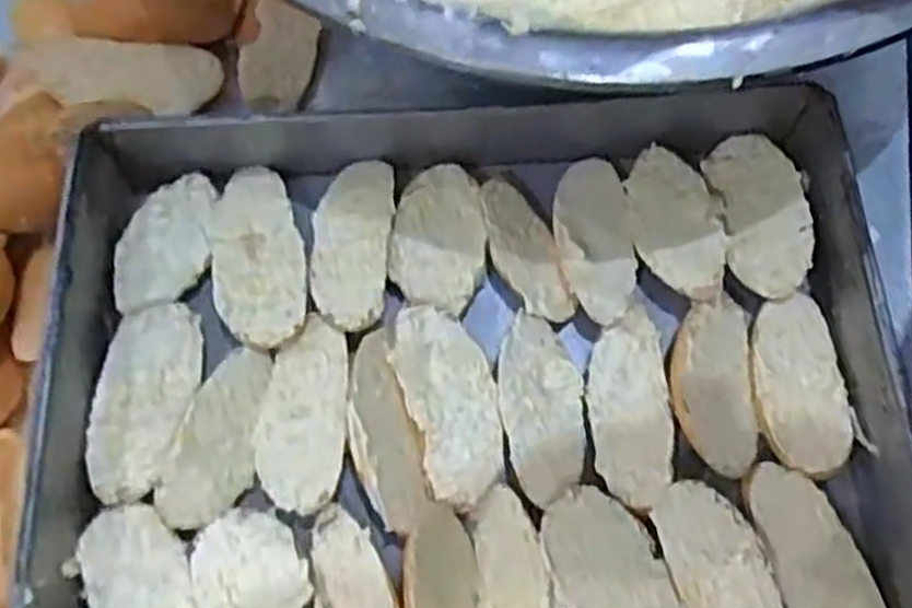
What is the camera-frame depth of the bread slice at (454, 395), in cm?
40.4
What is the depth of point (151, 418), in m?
0.389
